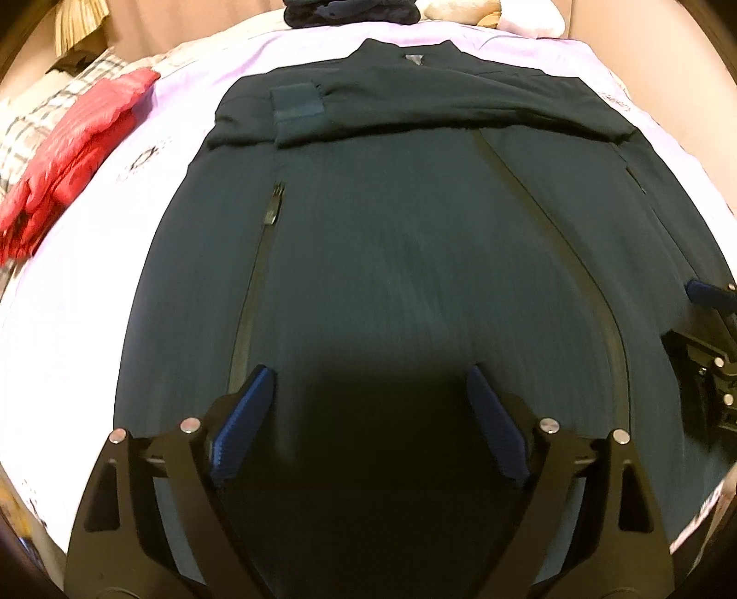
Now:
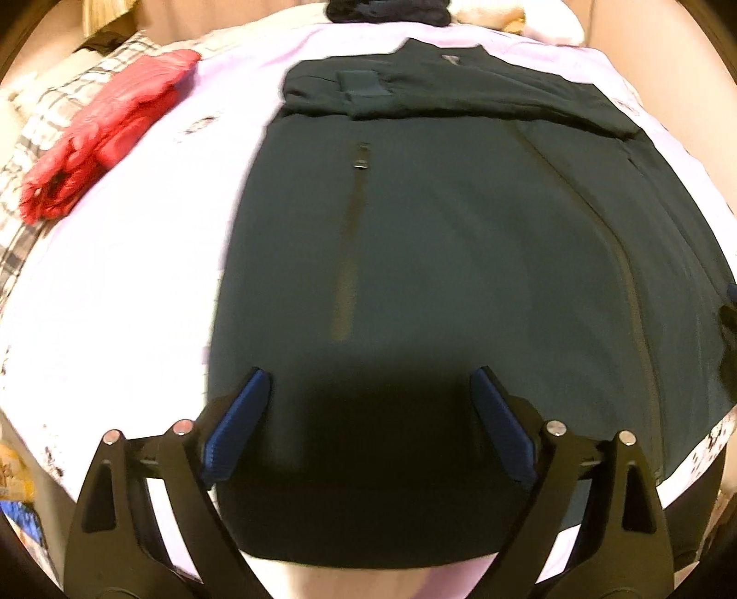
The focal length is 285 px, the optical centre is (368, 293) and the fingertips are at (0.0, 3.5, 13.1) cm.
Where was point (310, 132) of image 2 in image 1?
[232, 168]
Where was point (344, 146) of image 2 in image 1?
[262, 185]
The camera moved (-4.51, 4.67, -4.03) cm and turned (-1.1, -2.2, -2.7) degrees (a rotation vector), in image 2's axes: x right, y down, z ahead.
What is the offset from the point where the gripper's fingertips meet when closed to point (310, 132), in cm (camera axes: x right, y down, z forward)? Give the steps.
In image 1: (232, 168)
Lens distortion: too large to triangulate
Depth ≈ 23.2 cm
Right of the camera ≈ -5.4 cm
Down from the camera ≈ -15.0 cm
From the fingertips = (right, down, depth) - fingertips = (-5.4, -15.0, 23.2) - (0.0, 3.5, 13.1) = (-5.4, -18.5, 10.1) cm
Would closing now pinch that exact spot? no
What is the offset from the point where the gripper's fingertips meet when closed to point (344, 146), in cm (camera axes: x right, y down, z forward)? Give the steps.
In image 1: (262, 185)
Lens distortion: too large to triangulate
Depth ≈ 21.2 cm
Right of the camera ≈ -2.0 cm
Down from the camera ≈ -12.1 cm
From the fingertips = (right, down, depth) - fingertips = (-2.0, -12.1, 21.2) - (0.0, 3.5, 13.1) = (-2.0, -15.6, 8.1) cm
Would closing now pinch that exact spot? no
